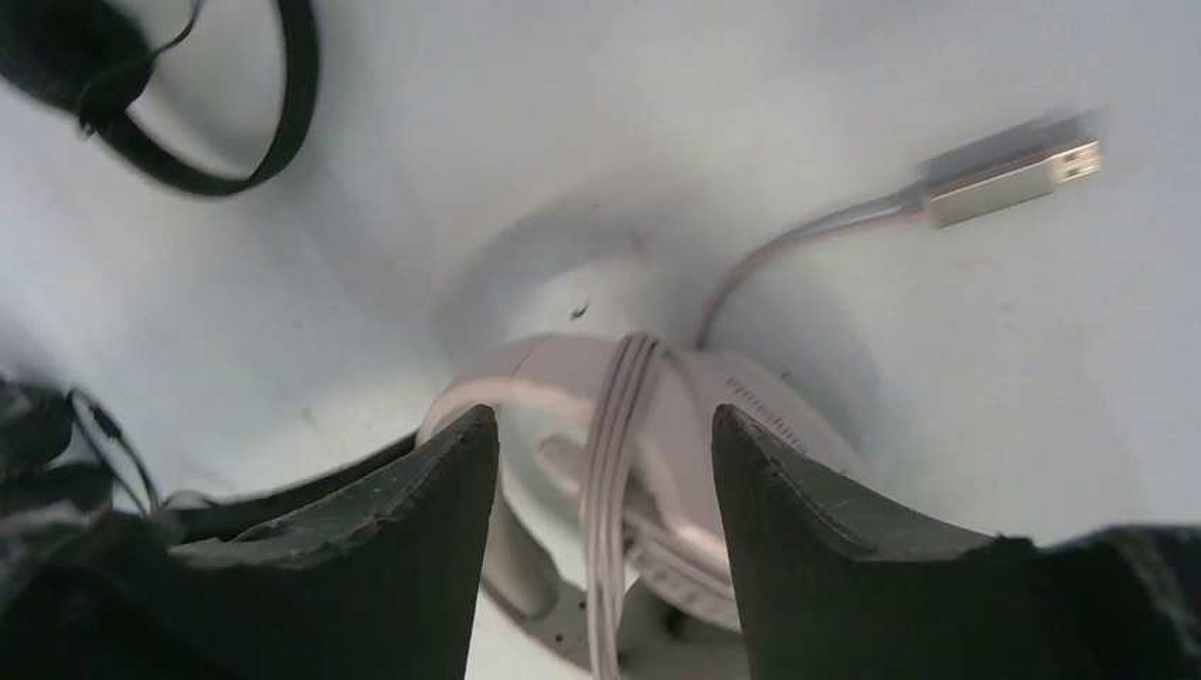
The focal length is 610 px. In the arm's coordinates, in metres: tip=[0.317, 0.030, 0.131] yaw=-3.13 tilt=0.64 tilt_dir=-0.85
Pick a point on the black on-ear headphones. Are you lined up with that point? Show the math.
Black on-ear headphones: at (77, 55)
Where the gripper would land if lowered vertically: (738, 272)
Offset right in the image ≈ -0.330 m
Offset up in the image ≈ 0.090 m
Image right, in the arm's axes = (cos(yaw), sin(yaw)) = (cos(-3.13), sin(-3.13)) = (-1.000, -0.012)
Image up, in the arm's axes = (-sin(yaw), cos(yaw)) = (0.012, -1.000)
Move = offset right × image right + offset up × image up = -0.330 × (-1.000, -0.012) + 0.090 × (0.012, -1.000) = (0.331, -0.086) m
Target = tip + move = (0.317, 0.030) + (0.331, -0.086) = (0.648, -0.056) m
Length of the move = √(0.331² + (-0.086)²) = 0.342 m
Lined up (within 0.02 m)? 0.342 ≥ 0.02, so no
